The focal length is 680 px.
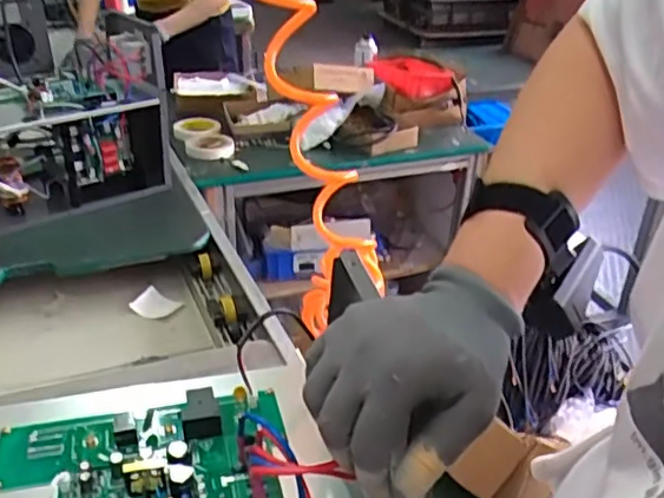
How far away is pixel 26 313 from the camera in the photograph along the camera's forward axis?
3.658 ft

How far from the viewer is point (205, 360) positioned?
91.2 centimetres

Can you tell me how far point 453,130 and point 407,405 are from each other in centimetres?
154.4

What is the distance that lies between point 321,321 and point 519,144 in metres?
0.376

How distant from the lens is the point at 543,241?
0.411m

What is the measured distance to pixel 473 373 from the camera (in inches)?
14.20

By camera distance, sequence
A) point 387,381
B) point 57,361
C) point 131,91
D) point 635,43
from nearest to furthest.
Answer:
point 387,381
point 635,43
point 57,361
point 131,91

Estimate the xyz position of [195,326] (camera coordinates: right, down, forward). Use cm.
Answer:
(-21.7, 12.2, 106.5)

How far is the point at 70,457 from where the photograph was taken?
0.473 metres

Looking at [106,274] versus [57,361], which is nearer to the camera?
[57,361]

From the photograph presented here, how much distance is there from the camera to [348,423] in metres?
0.368

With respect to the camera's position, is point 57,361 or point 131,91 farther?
point 131,91

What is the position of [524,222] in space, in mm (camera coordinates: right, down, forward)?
(114, -16, 408)

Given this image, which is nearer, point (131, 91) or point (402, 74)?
point (131, 91)

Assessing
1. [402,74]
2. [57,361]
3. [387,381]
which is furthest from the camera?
[402,74]

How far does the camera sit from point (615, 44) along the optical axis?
41.3 centimetres

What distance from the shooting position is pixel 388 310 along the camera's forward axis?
40.0 cm

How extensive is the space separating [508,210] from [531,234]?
19 millimetres

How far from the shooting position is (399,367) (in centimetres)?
35.0

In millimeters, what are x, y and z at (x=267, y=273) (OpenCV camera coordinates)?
(-173, 65, 1801)

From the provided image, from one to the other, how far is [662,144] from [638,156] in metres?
0.041

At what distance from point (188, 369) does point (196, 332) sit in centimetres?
16.5

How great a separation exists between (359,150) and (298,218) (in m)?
0.505
